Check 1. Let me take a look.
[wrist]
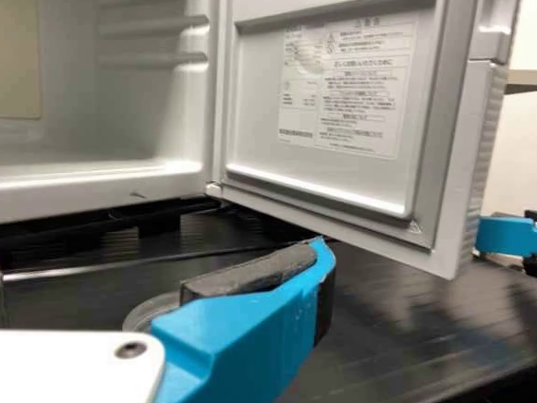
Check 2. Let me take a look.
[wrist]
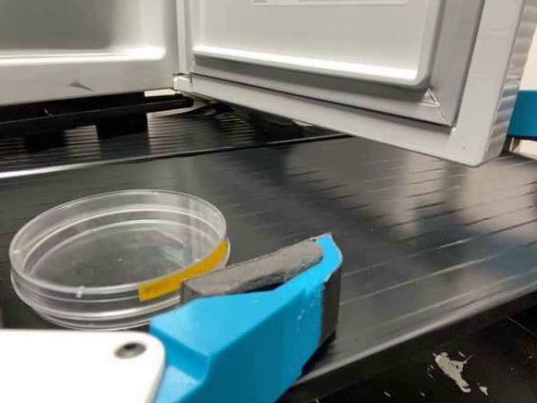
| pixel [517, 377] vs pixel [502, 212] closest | pixel [502, 212] |
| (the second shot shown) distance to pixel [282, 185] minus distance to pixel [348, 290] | 0.116 m |
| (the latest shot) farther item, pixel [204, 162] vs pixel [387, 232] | pixel [204, 162] |
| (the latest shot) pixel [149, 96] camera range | 0.467 m |
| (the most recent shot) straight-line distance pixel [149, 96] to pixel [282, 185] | 0.236 m |
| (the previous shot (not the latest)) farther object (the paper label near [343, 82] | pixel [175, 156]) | pixel [175, 156] |
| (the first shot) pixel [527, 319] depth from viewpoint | 0.359 m |
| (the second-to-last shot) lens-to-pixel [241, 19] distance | 0.480 m |
